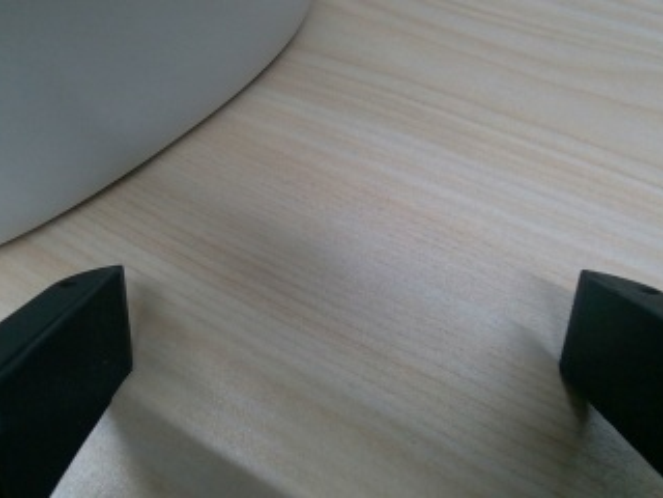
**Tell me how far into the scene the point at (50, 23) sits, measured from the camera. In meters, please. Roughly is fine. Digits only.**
0.08

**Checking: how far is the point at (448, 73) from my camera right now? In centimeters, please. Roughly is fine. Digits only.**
14

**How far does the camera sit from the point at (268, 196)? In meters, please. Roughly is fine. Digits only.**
0.12

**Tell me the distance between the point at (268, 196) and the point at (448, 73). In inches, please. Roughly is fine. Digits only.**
3

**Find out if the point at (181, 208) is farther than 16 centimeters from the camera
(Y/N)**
N

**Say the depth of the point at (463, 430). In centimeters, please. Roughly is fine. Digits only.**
10

